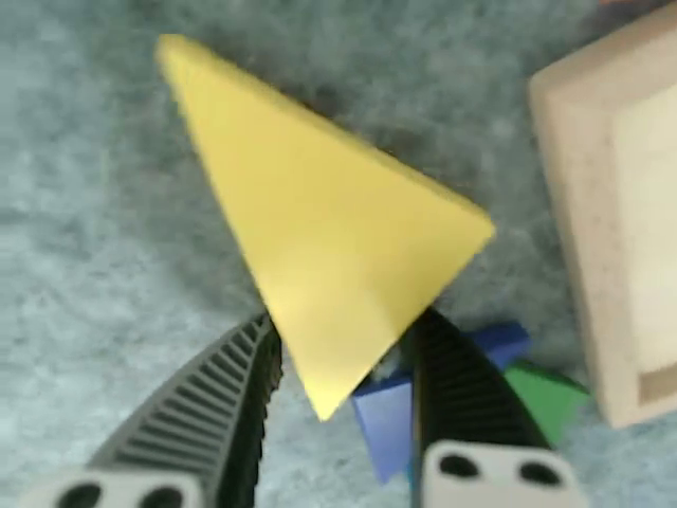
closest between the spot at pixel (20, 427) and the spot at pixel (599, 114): the spot at pixel (599, 114)
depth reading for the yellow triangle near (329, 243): 9.4 cm
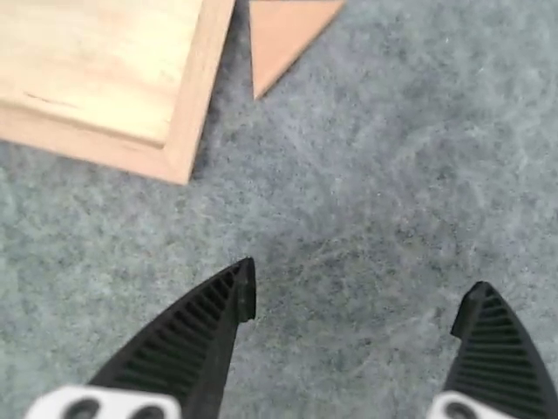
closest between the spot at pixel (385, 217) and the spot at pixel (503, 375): the spot at pixel (503, 375)
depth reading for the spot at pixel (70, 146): 12.9 cm
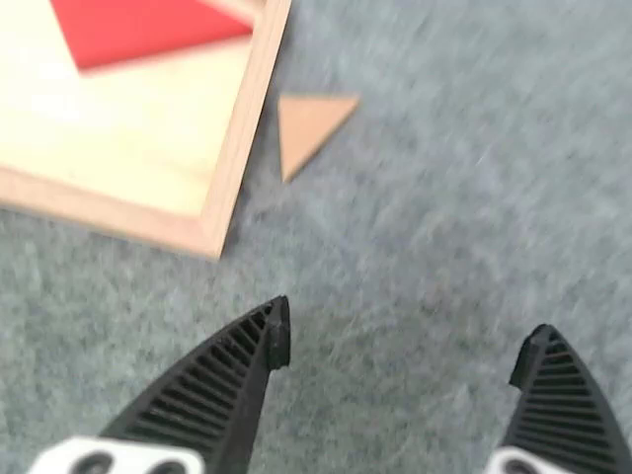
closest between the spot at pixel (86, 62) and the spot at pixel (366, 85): the spot at pixel (86, 62)
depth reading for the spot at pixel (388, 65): 20.9 cm
